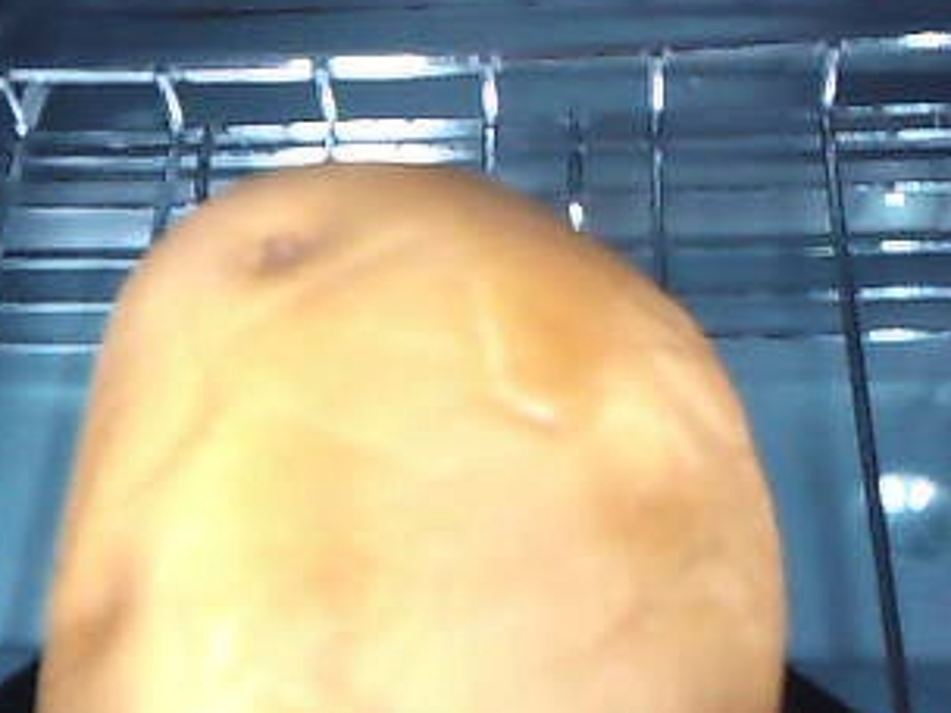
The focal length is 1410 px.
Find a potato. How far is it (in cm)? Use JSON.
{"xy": [420, 658], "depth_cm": 8.5}
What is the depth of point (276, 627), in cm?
8.4
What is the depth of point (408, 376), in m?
0.090
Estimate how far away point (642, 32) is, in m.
0.279
